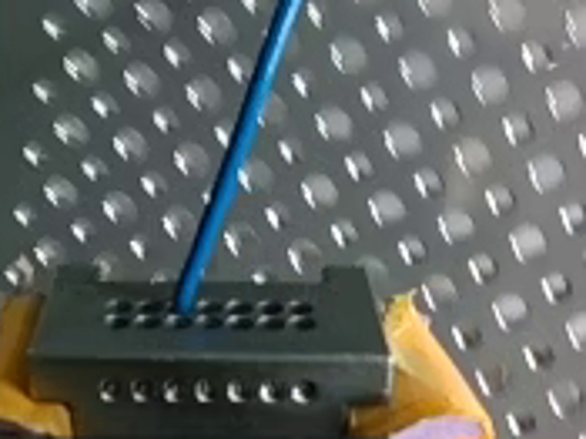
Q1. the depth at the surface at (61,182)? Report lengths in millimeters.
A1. 313 millimeters

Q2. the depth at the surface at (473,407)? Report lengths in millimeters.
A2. 120 millimeters

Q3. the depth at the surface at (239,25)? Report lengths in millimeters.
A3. 296 millimeters

